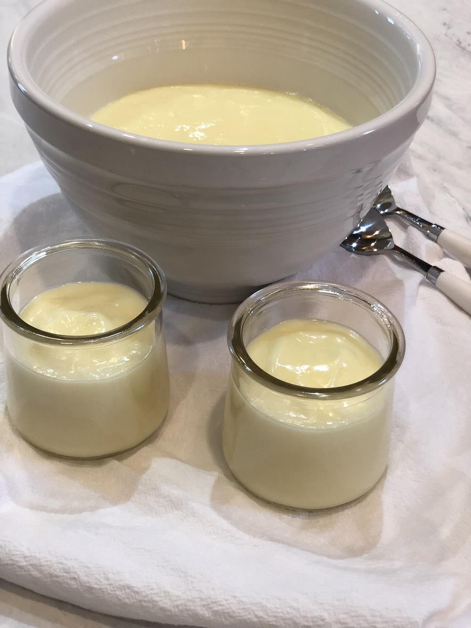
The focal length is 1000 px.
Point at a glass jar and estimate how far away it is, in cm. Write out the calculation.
Location: (310, 419)
Endpoints: (298, 507), (321, 281)
Size in pixels = √((321 - 298)² + (507 - 281)²) = 227 px
Physical size ≈ 9.3 cm
Distance = focal length · physical size / size in pixels = 1000 · 9.3 / 227 = 41.0 cm
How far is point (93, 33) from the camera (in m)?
0.518
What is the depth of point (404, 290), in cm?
52.6
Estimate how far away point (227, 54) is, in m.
0.565
